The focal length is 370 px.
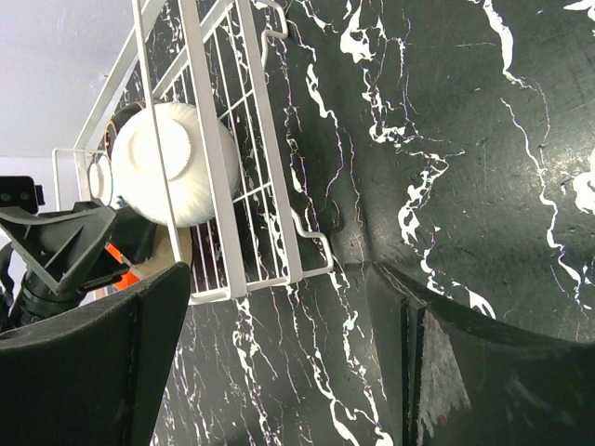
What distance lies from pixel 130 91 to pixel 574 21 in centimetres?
67.4

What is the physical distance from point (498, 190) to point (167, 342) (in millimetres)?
200

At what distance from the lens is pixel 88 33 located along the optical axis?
57.5 centimetres

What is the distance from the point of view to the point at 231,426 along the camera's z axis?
48.9 cm

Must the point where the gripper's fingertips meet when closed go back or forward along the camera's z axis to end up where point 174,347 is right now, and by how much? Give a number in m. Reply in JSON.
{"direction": "back", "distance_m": 0.021}

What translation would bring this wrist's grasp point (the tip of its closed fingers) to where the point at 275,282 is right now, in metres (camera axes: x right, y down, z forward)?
(-0.009, 0.027, 0.132)

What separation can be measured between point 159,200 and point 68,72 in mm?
501

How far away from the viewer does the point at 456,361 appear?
7.1 centimetres

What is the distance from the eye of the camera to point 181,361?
59.4cm

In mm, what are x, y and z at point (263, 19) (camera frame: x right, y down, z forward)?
(-35, -209, 367)

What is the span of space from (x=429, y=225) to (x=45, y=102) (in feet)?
2.57

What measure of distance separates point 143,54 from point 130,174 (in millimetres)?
116

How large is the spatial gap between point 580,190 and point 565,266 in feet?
0.14

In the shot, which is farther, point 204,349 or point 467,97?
point 204,349

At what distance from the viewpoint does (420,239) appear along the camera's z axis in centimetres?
25.9

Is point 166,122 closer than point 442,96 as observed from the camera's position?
No

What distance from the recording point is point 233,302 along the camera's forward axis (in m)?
0.46

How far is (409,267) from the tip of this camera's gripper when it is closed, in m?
0.15

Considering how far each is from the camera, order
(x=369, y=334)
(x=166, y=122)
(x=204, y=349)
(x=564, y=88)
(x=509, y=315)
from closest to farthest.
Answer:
(x=564, y=88) → (x=509, y=315) → (x=369, y=334) → (x=166, y=122) → (x=204, y=349)

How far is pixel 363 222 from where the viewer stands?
0.971 feet

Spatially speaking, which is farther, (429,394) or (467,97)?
(467,97)

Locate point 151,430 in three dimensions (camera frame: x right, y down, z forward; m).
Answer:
(-0.043, 0.060, 0.106)

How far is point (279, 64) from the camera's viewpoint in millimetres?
355

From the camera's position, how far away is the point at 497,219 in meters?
0.22

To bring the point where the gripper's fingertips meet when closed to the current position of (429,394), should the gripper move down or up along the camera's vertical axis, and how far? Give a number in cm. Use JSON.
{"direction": "down", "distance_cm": 2.2}

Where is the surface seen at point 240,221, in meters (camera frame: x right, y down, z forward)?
(-0.068, -0.006, 0.430)

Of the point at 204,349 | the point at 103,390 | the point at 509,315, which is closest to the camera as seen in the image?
the point at 103,390
